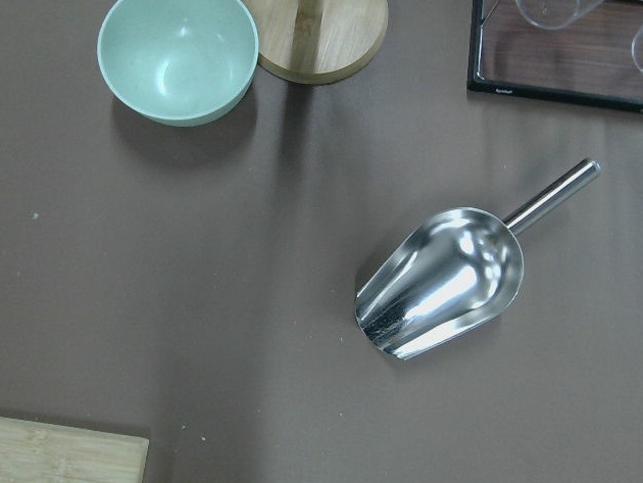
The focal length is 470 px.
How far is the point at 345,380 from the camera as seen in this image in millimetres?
412

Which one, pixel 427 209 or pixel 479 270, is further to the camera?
pixel 427 209

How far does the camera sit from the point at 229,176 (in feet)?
1.44

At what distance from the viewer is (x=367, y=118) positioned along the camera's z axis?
0.45 meters

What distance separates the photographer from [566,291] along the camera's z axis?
0.43 meters

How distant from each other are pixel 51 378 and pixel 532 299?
42.8 cm

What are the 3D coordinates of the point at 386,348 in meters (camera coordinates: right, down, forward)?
(0.056, 0.092, 0.407)

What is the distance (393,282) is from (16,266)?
33.1cm

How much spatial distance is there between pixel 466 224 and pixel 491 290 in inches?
2.38

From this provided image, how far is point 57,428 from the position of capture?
15.16 inches

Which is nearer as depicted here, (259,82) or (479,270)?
(479,270)

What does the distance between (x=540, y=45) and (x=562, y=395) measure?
33.7 centimetres

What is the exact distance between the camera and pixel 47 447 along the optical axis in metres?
0.38

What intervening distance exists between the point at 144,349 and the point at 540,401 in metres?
0.35

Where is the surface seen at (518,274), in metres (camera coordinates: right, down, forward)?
(0.164, 0.027, 0.393)

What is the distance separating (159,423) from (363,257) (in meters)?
0.23

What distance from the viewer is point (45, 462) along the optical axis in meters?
0.38

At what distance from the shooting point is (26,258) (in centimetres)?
41.8

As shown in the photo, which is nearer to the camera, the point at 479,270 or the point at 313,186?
the point at 479,270

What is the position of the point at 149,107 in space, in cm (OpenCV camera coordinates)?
(-15.4, -12.0, 42.3)

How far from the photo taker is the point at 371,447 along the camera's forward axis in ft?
1.32
